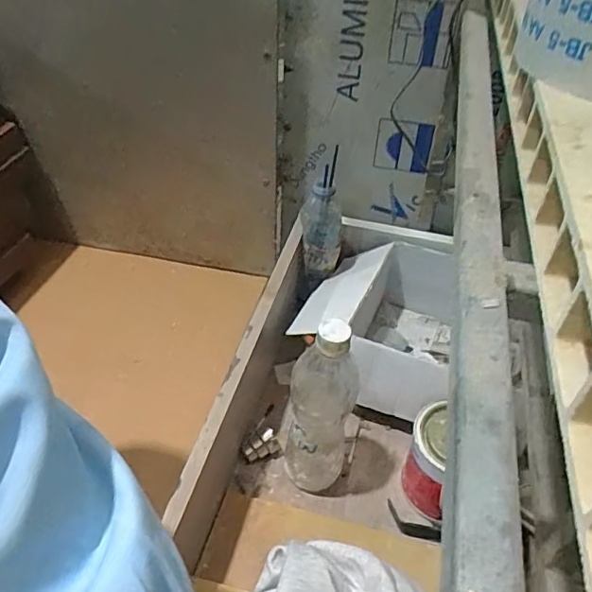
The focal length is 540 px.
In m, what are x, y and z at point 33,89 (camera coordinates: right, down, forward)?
(-0.386, -0.304, 0.797)

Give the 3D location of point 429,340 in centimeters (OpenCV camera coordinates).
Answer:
(20.2, 6.8, 81.9)

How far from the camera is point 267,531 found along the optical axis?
0.611m

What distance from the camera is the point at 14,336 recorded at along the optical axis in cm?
22.8

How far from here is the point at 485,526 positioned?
16.0 centimetres

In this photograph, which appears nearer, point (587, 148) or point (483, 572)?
point (483, 572)

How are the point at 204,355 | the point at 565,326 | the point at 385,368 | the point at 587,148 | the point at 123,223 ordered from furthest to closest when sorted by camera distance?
the point at 204,355
the point at 123,223
the point at 385,368
the point at 587,148
the point at 565,326

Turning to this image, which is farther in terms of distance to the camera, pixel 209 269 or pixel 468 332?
pixel 209 269

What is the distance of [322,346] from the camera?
0.496 meters

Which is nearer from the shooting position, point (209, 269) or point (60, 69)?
point (60, 69)

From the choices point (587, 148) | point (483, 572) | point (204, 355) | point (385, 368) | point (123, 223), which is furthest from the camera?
point (204, 355)

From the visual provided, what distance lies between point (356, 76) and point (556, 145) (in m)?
0.496

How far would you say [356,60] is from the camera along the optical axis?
689 mm

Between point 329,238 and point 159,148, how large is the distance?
30.5cm

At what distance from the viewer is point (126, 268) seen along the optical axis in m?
0.998

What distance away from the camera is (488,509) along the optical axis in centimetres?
16.3

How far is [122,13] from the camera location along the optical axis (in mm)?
691

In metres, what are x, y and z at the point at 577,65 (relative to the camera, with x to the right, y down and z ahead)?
(0.144, -0.118, 0.277)

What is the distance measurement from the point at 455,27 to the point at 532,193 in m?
0.382

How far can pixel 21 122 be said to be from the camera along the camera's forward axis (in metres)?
0.839

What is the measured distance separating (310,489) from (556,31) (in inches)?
20.92

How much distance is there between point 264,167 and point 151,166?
18.3 centimetres

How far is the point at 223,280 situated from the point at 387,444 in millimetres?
428
